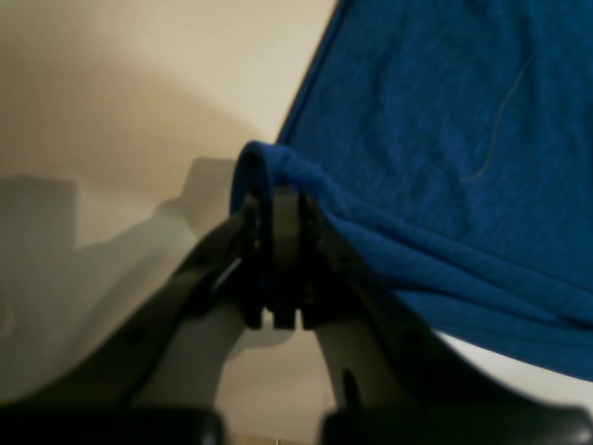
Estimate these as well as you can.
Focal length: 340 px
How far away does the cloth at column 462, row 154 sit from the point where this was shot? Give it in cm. About 16.7 centimetres from the camera.
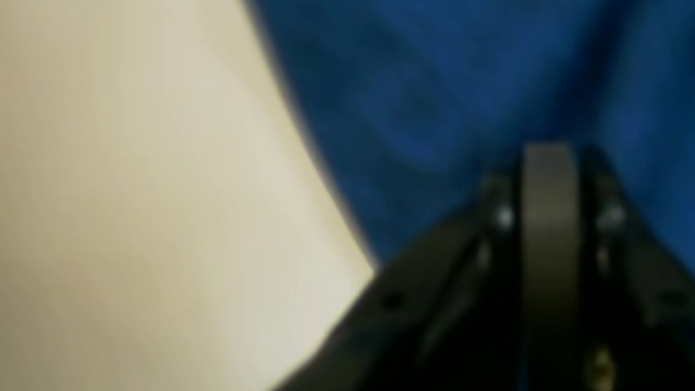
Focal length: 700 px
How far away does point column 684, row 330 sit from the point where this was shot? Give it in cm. About 7.0 centimetres from the camera.
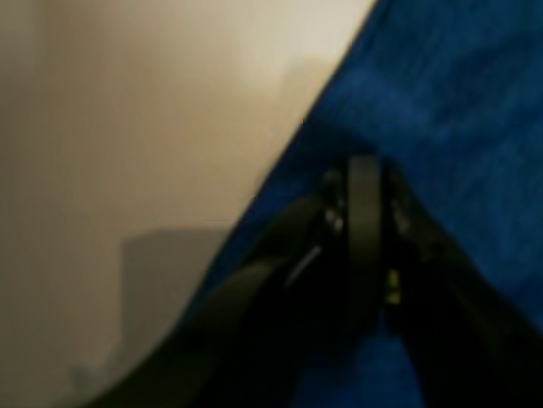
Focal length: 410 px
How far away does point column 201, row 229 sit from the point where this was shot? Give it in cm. About 13.5 centimetres from the camera.
